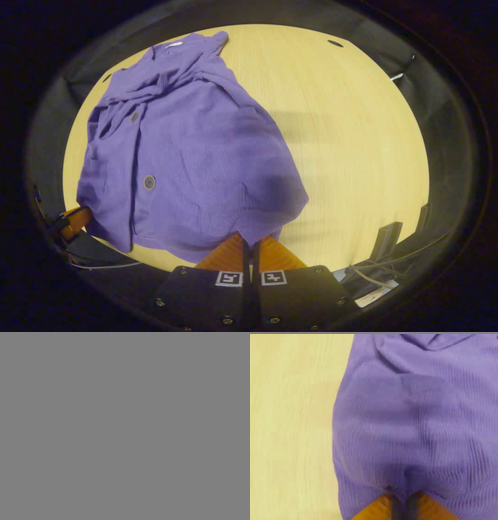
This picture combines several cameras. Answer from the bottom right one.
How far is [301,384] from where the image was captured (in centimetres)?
21.5

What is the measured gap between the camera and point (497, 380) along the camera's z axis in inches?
6.97

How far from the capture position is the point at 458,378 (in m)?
0.184

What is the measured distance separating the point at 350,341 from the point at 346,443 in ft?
0.511

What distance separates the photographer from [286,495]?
6.97 inches

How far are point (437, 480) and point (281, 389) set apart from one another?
210 mm

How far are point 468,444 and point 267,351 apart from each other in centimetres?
31.3

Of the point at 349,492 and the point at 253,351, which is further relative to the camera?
the point at 253,351

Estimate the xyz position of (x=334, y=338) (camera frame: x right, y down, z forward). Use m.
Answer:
(-0.060, -0.136, 0.233)

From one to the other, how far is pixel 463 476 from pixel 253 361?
336 mm

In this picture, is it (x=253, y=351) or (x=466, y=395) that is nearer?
(x=466, y=395)

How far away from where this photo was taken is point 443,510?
4.51 inches

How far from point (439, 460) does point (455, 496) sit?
42 millimetres

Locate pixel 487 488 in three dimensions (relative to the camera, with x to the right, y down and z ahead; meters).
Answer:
(0.099, 0.066, 0.141)

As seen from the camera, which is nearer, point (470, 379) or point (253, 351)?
point (470, 379)

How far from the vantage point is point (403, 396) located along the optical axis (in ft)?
0.580

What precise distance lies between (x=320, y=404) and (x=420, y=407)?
0.107 metres

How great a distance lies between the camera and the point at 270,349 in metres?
0.248

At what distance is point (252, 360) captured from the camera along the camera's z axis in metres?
0.249

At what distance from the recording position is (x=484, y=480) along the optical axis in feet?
0.465

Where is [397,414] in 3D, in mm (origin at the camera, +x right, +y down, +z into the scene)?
(22, -14, 173)
